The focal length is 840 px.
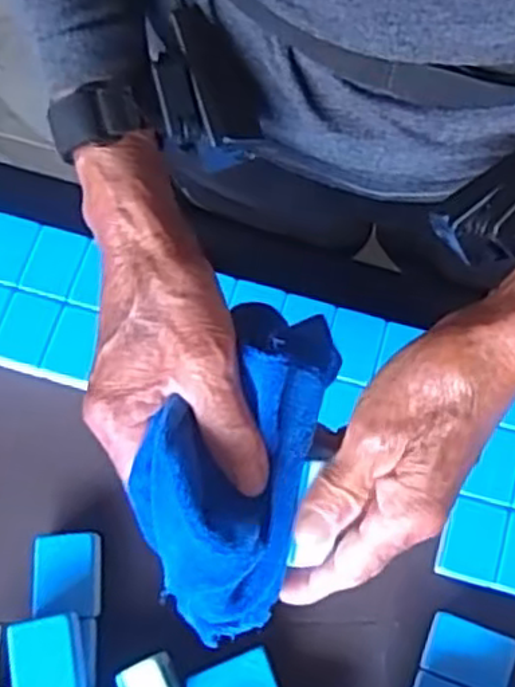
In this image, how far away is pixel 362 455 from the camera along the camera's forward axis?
35.8 centimetres

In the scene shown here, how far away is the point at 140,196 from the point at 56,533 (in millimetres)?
277

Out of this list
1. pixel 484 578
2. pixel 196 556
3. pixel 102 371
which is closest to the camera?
pixel 196 556

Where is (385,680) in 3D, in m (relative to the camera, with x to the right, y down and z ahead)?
(0.085, 0.222, 0.552)

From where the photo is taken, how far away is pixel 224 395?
37.3cm

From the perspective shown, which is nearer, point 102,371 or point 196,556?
point 196,556

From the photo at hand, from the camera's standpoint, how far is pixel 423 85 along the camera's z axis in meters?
0.370

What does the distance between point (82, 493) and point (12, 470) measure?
58 mm

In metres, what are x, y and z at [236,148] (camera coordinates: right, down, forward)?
(-0.009, -0.091, 0.391)

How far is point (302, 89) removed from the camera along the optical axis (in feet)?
1.271

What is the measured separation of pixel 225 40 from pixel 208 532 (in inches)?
8.95

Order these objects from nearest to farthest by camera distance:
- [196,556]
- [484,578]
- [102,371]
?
1. [196,556]
2. [102,371]
3. [484,578]

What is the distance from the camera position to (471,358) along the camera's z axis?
0.340 metres

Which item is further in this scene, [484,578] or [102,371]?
[484,578]

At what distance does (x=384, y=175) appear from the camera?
44.8 centimetres

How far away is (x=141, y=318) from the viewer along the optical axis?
375 mm

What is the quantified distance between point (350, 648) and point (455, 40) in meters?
0.398

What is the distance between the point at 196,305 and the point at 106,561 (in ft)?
0.876

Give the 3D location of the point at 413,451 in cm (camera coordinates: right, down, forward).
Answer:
(6.6, 4.5, 34.9)

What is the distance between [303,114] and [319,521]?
18.9 centimetres

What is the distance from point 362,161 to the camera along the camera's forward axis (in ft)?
1.392

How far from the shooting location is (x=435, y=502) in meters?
0.354
